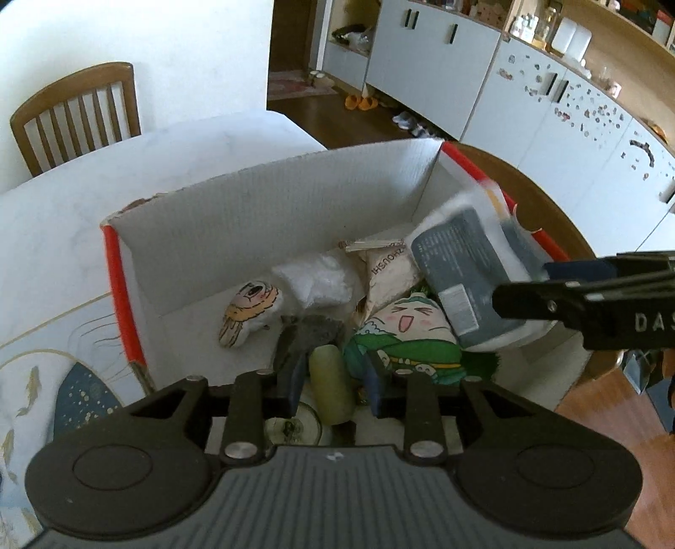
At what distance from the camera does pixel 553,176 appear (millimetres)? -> 1285 mm
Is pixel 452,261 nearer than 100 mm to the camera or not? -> no
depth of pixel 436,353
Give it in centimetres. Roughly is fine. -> 17 cm
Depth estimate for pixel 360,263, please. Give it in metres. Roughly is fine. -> 0.26 m
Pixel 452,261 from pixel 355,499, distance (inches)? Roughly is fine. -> 6 in
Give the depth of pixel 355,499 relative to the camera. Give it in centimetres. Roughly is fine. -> 5 cm
